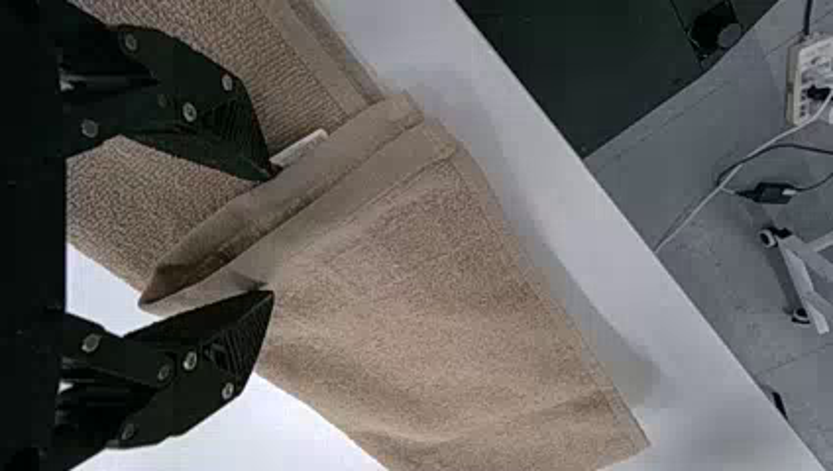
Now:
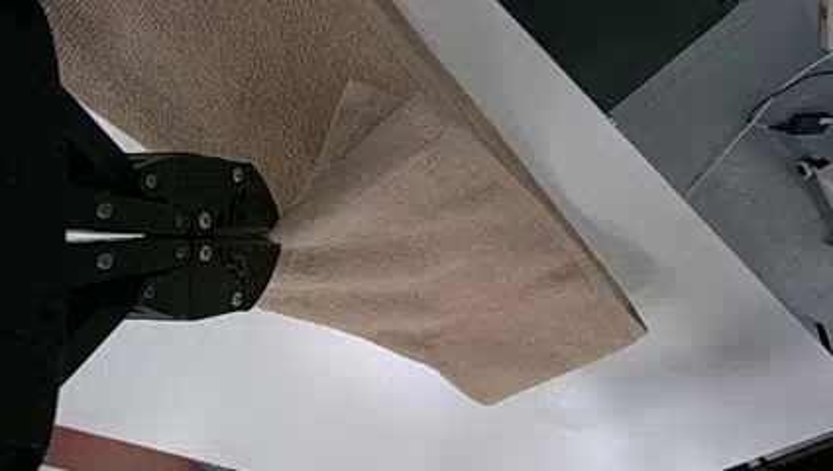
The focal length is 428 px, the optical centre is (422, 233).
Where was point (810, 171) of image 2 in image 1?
[773, 240]
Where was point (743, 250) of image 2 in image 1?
[707, 313]
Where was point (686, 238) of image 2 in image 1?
[665, 317]
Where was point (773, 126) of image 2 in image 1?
[739, 192]
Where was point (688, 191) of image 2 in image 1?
[656, 249]
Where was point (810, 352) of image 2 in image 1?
[796, 455]
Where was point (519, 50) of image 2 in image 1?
[465, 53]
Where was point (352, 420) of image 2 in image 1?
out of view
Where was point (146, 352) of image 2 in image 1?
out of view
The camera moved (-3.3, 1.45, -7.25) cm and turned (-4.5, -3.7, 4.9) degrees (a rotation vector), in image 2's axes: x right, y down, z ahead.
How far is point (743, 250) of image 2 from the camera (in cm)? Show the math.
Match in image 1: (707, 313)
Lens distortion: small
Corrected for the turn = (707, 313) rotated by (4.5, 3.7, -4.9) degrees = (750, 255)
Parallax in x = 750 - 743 = 7 px, too small to triangulate
Depth by eye: about 142.7 cm
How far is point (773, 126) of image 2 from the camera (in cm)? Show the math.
Match in image 1: (739, 192)
Lens distortion: small
Corrected for the turn = (739, 192) rotated by (4.5, 3.7, -4.9) degrees = (782, 125)
Parallax in x = 782 - 773 = 9 px, too small to triangulate
Depth by eye: about 114.9 cm
